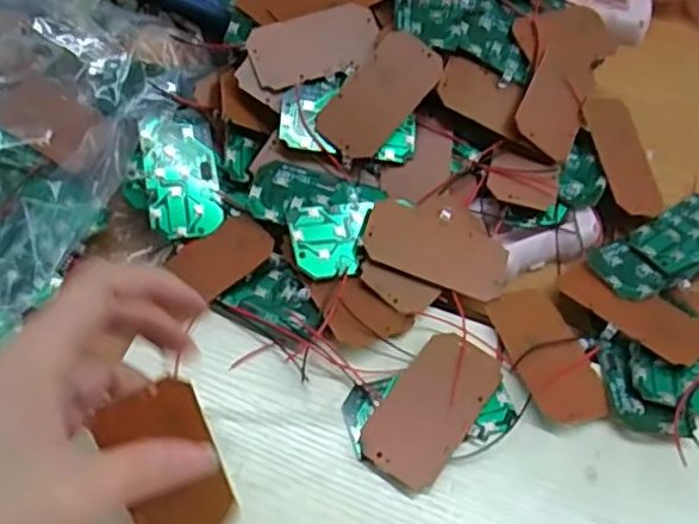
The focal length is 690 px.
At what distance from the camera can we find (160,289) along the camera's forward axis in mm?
251

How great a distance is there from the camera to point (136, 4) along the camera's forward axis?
1.447 ft

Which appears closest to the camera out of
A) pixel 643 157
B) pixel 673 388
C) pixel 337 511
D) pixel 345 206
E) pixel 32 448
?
pixel 32 448

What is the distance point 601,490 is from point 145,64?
12.05 inches

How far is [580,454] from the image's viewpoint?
0.303 meters

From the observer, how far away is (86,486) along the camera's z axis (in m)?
0.219

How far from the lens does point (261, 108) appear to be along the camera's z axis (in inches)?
14.90

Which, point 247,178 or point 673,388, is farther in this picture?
point 247,178

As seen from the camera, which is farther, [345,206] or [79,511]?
[345,206]

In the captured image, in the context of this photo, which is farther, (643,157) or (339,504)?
(643,157)

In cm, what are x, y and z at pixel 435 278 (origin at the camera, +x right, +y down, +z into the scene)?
(4.3, 0.8, 34.6)

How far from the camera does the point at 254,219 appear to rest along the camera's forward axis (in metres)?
0.358

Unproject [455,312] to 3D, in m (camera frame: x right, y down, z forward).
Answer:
(0.052, 0.025, 0.338)

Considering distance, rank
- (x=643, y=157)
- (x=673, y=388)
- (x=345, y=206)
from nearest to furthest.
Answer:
(x=673, y=388) < (x=345, y=206) < (x=643, y=157)

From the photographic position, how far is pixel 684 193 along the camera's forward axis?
1.332 feet

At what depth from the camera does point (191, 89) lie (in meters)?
0.381

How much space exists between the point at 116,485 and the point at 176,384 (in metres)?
0.041

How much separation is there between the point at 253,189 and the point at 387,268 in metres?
0.082

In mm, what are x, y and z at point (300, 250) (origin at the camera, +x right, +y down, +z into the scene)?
(-24, -6, 337)

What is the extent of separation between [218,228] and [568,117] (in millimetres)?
205

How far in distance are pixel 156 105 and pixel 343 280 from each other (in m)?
0.142

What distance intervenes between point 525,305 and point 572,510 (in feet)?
0.328

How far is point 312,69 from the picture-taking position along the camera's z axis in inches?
15.04
